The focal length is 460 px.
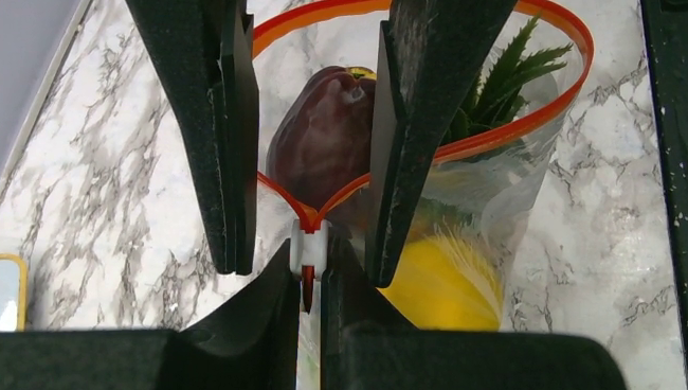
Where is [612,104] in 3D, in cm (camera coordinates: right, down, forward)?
(21.7, -7.3, 37.1)

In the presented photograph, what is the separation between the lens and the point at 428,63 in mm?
79

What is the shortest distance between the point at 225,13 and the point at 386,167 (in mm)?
42

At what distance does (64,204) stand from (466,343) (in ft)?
1.96

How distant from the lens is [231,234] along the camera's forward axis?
99 mm

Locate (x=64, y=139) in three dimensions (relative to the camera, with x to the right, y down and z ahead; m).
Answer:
(-0.357, -0.071, 0.576)

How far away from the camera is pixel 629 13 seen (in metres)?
0.40

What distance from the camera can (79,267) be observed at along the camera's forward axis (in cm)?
48.1

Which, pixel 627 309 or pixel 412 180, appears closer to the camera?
pixel 412 180

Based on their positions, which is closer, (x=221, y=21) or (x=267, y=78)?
(x=221, y=21)

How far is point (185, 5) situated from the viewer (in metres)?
0.07

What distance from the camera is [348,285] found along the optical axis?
102 mm

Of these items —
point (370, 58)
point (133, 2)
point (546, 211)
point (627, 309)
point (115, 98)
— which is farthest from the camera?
point (115, 98)

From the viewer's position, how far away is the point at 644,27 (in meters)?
0.39

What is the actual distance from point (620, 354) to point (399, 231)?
0.919 ft

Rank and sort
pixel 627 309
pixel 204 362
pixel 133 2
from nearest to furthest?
pixel 204 362 < pixel 133 2 < pixel 627 309

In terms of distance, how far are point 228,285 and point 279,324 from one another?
1.153ft

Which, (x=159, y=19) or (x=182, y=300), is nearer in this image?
(x=159, y=19)

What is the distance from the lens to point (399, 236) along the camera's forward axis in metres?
0.10

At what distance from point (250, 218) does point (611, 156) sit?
1.118 ft

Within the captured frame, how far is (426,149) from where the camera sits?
0.296 feet

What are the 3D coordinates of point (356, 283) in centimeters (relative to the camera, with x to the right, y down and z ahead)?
(0.3, 2.0, 10.3)

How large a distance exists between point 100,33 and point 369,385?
0.75 meters
